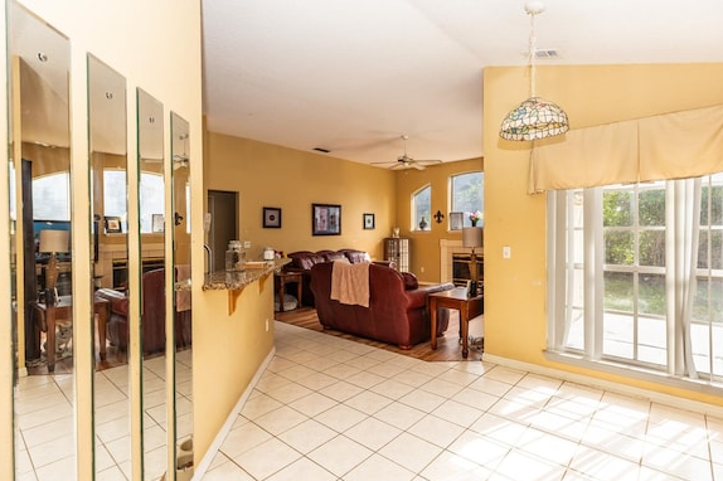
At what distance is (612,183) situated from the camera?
3.03m

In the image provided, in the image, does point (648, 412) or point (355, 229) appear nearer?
point (648, 412)

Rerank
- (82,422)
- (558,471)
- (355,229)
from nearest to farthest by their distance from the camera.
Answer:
(82,422) → (558,471) → (355,229)

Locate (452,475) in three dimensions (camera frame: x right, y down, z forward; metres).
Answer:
(0.50, 1.29, 2.11)

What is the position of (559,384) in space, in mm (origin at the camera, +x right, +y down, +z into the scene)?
(1725, 1249, 3300)

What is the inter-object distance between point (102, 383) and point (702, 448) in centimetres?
321

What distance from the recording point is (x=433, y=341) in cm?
421

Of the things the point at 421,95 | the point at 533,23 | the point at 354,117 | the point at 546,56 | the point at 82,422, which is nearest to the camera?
the point at 82,422

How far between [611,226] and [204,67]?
13.0ft

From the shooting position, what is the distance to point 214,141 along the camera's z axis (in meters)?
6.26

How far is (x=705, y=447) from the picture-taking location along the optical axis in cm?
233

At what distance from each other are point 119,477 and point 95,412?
32 centimetres

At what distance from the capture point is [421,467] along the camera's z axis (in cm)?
217

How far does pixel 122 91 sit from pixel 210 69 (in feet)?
8.80

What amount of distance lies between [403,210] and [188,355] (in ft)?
26.6

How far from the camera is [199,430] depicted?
2097 mm

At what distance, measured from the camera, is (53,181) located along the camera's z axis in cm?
102

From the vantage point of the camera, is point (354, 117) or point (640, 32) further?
point (354, 117)

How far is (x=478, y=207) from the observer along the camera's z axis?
8.47m

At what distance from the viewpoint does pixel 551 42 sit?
9.45 ft

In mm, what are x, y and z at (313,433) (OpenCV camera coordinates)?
(-317, 1272, 2537)

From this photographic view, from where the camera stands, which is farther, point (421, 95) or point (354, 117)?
point (354, 117)

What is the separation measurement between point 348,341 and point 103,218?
3.62 metres
